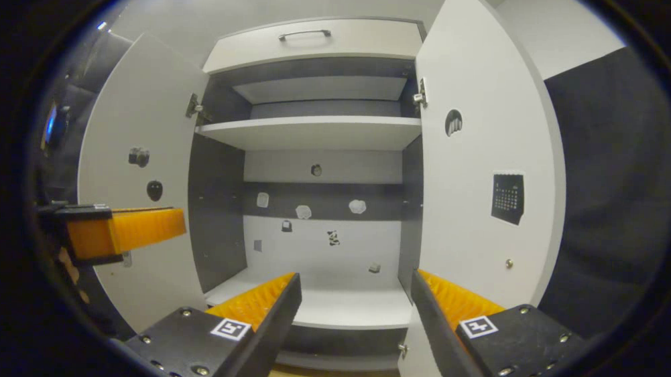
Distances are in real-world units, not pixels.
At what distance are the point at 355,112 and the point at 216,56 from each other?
50.0 centimetres

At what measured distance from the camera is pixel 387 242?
2.314ft

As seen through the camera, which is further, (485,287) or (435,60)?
(435,60)

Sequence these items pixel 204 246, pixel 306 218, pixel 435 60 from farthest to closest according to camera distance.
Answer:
pixel 306 218
pixel 204 246
pixel 435 60

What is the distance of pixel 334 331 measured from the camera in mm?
475

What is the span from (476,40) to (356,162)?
1.822 ft

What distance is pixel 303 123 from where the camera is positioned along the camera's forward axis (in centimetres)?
42.0

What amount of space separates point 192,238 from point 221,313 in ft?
1.61

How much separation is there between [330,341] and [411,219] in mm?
497

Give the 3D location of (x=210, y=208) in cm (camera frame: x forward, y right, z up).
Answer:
(53.7, -35.9, -6.6)

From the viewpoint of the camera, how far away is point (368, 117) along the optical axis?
15.82 inches

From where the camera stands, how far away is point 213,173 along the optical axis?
1.778ft

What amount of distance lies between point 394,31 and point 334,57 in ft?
0.55

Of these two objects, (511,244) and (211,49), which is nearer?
(511,244)

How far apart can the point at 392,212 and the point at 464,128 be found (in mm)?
517

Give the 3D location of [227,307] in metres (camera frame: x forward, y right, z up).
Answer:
(0.089, -0.061, -0.073)

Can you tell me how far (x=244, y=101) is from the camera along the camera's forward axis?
24.76 inches

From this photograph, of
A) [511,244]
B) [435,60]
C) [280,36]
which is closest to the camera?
[511,244]

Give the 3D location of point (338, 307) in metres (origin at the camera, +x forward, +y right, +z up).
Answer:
(0.546, -0.001, -0.400)

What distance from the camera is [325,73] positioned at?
1.553 feet

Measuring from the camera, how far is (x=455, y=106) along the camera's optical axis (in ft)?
0.74

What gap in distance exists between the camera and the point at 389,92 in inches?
23.37

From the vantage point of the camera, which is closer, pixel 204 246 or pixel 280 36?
pixel 280 36
